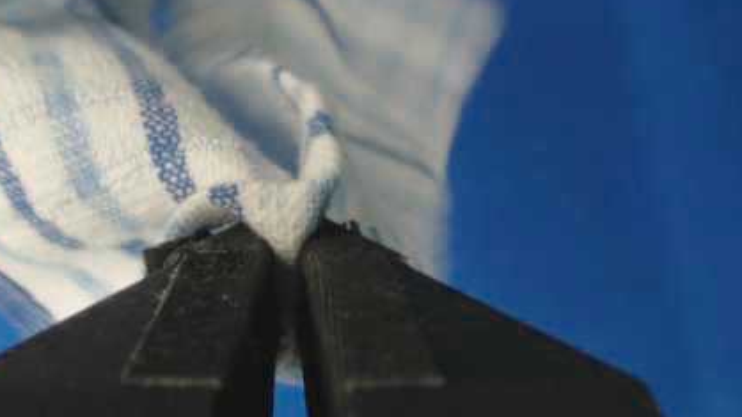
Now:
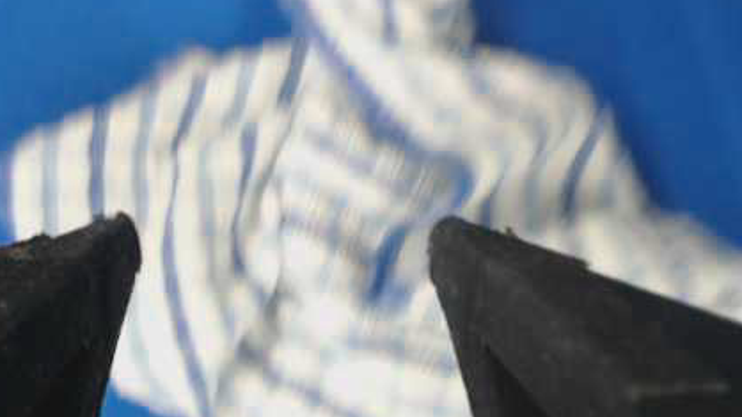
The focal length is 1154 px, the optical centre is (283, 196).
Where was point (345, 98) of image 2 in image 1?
hidden
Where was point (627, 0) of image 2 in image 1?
[588, 156]
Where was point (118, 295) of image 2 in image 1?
on the gripper
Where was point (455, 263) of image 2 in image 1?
on the gripper
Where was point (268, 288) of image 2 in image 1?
out of view
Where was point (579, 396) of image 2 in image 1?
on the gripper
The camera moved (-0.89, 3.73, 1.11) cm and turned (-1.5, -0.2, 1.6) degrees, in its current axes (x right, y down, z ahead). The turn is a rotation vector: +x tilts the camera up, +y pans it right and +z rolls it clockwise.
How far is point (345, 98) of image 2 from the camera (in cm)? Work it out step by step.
In image 1: hidden, so can't triangulate
Depth by eye ~ 35.0 cm
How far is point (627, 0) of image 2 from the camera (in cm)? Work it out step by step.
In image 1: (588, 156)
Lens distortion: small
Corrected for the turn = (588, 156) rotated by (1.5, 0.2, -1.6) degrees = (591, 117)
Parallax in y = 117 - 0 = 117 px
Pixels from centre = 117 - 196 = -79 px
Depth = (focal length * move down - pixels from centre * move ahead) / parallax = (1154 * 3.73 - (-79) * 1.11) / 117 = (4304.42 - (-87.69)) / 117 = 4392.11 / 117 = 37.5 cm
